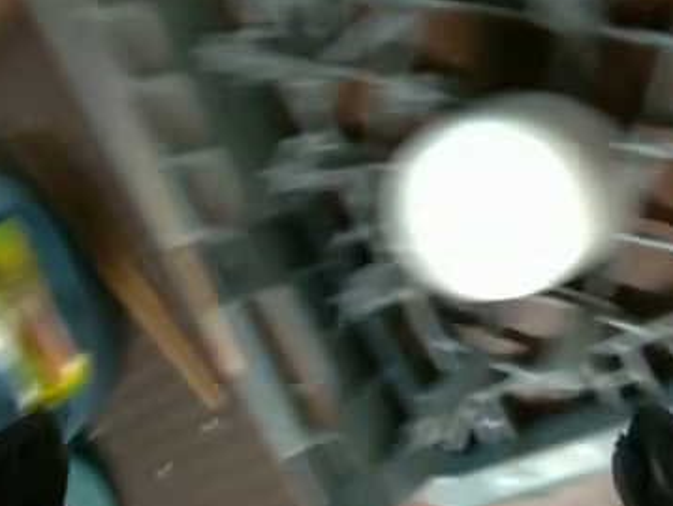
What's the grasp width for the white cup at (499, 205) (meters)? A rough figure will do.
0.08
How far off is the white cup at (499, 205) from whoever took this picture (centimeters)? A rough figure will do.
18
